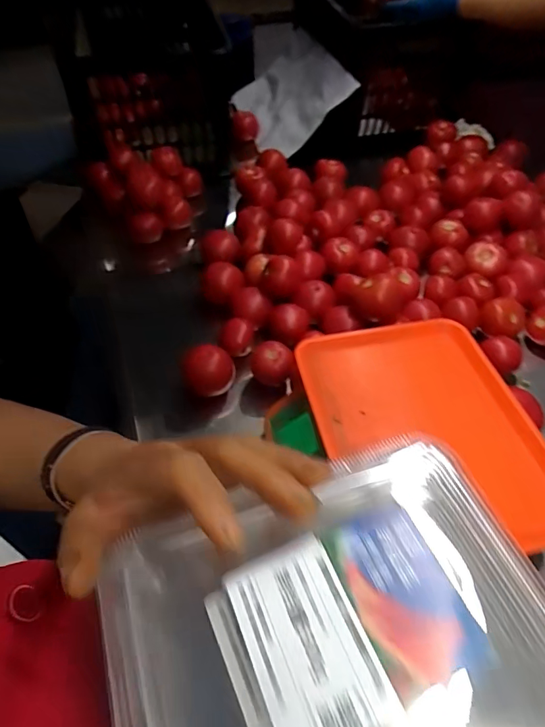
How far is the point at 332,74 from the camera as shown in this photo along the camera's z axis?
3.479ft

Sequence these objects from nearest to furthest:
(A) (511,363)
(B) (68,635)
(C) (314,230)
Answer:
(B) (68,635), (A) (511,363), (C) (314,230)

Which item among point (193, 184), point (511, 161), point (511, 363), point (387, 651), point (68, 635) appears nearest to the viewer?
point (387, 651)

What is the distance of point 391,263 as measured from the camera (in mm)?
773

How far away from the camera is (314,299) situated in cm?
71.2

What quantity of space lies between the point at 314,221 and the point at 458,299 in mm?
279

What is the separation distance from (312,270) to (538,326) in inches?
14.42

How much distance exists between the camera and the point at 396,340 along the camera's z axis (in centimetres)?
56.5

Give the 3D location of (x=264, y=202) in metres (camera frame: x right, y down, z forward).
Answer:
(-0.015, -0.320, 0.897)

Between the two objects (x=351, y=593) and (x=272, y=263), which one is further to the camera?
(x=272, y=263)

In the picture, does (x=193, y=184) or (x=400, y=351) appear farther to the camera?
(x=193, y=184)

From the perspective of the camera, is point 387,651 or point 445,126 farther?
point 445,126

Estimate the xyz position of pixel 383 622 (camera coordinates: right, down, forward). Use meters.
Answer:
(0.040, 0.093, 0.162)

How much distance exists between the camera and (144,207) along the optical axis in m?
0.865

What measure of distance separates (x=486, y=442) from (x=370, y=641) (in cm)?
38.7

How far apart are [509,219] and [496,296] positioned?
0.187 metres

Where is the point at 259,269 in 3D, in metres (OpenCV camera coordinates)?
(-0.021, -0.155, 0.741)

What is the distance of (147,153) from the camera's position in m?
0.958

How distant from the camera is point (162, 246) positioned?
90.8 cm

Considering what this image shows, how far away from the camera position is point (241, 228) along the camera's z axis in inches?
32.78

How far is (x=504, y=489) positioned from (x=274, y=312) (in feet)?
1.215

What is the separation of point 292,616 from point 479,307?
64.6 centimetres

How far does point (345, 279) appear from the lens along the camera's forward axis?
0.704m
